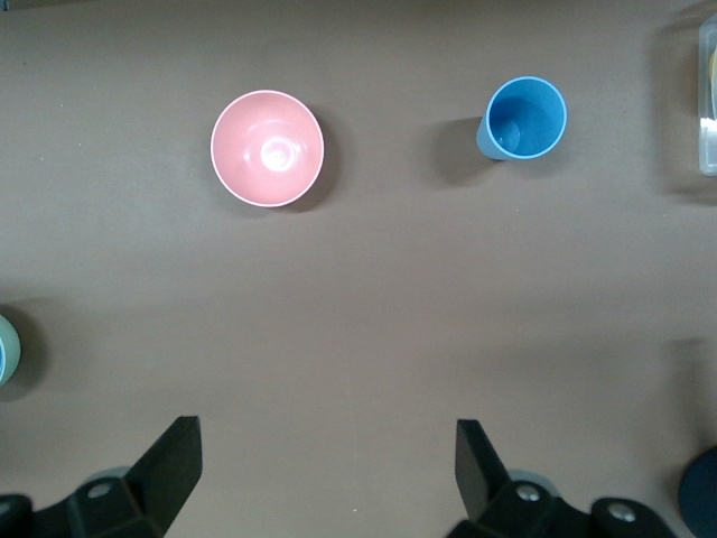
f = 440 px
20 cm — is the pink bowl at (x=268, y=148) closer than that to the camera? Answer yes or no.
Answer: no
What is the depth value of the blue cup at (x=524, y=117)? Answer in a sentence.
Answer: The blue cup at (x=524, y=117) lies at roughly 51.7 cm from the camera.
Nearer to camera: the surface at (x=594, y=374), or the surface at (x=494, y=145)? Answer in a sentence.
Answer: Between the surface at (x=594, y=374) and the surface at (x=494, y=145), the one closer to the camera is the surface at (x=494, y=145).
